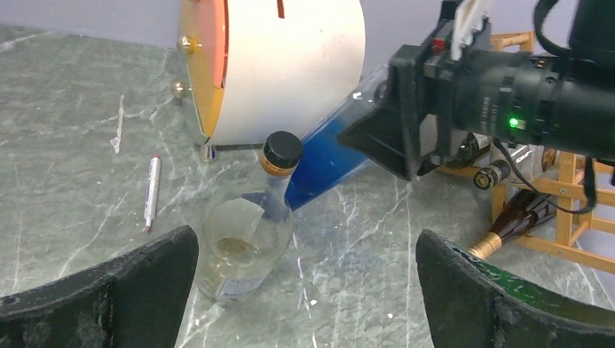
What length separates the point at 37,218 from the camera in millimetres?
437

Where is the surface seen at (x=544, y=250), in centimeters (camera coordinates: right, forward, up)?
(38.6, 60.0, -12.5)

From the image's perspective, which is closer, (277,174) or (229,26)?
(277,174)

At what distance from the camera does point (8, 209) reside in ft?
1.420

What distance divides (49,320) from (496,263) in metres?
0.689

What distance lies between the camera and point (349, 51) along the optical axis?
445 mm

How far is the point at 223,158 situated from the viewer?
22.41 inches

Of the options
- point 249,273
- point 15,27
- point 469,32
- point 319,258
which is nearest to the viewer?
point 469,32

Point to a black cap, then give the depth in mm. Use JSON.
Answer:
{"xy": [283, 148], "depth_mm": 278}

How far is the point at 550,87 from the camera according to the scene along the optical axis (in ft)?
0.719

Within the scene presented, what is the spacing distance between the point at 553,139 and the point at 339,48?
0.269m

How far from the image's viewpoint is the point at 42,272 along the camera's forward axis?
40.8cm

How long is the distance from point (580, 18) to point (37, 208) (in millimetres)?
529

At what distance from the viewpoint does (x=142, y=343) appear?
0.337 feet

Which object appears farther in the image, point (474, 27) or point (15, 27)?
point (15, 27)

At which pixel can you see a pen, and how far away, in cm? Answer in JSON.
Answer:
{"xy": [151, 191], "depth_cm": 49.4}

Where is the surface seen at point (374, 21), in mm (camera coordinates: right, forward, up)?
(125, 709, 279)

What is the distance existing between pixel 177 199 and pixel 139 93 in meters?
0.189

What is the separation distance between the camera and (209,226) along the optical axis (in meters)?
0.360
